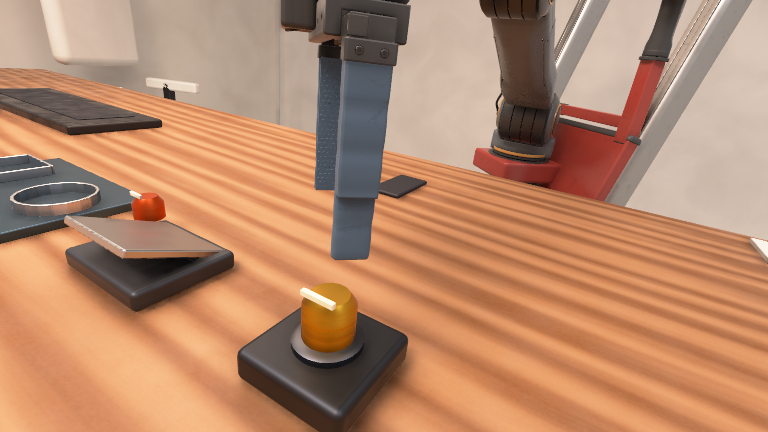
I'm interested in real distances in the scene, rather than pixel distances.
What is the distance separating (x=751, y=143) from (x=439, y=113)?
170.9 cm

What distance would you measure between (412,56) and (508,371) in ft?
8.845

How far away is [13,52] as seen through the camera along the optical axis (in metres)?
1.869

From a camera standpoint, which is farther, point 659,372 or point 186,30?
point 186,30

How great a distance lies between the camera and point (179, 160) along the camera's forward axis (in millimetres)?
706

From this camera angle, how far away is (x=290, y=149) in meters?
0.872

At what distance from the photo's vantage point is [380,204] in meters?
0.600

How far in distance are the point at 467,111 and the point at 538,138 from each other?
1.783 metres

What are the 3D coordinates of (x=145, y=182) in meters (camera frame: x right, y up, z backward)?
(-0.375, 0.053, -0.583)

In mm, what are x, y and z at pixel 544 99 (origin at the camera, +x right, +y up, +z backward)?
(348, 253, -806)

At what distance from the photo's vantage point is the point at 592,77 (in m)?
2.151

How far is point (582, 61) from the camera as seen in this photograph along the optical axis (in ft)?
7.067

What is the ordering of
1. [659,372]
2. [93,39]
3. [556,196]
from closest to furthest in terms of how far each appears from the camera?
[659,372], [556,196], [93,39]

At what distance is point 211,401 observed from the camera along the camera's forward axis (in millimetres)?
240

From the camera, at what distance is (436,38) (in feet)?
8.351

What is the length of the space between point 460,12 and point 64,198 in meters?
2.512

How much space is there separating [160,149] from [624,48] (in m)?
2.325

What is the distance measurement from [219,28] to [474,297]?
308.3 centimetres

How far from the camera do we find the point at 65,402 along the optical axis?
0.752 ft

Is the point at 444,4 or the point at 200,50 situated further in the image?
the point at 200,50

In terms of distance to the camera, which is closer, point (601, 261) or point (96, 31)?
point (601, 261)

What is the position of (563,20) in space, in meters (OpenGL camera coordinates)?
(1.037, 1.129, -2.145)

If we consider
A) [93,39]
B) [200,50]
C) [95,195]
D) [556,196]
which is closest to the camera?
[95,195]
